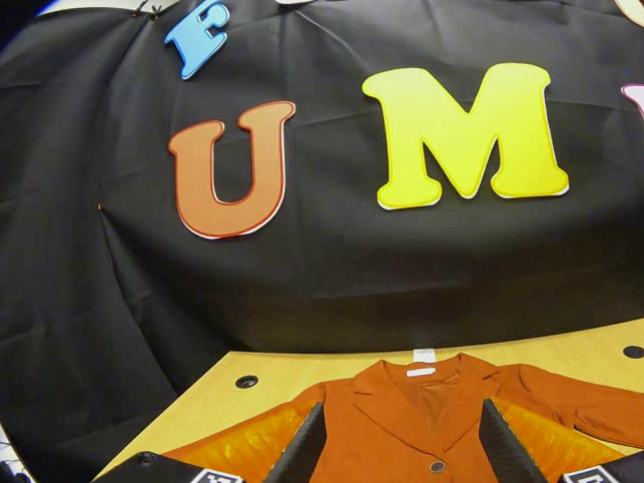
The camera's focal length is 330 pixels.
- i need the depth for the spot at (176, 263)
- 708 mm
- Is the spot at (568, 354) or is the spot at (244, 113) the farther one from the camera?
- the spot at (244, 113)
- How far does the camera sit from the spot at (396, 476)?
- 276 mm
- camera to the spot at (354, 98) distance pls
- 542 mm
- What's the range from the camera to the spot at (421, 197)?
- 526 mm
- Checking: how far is the spot at (512, 349) from my camera right now?
- 530 mm
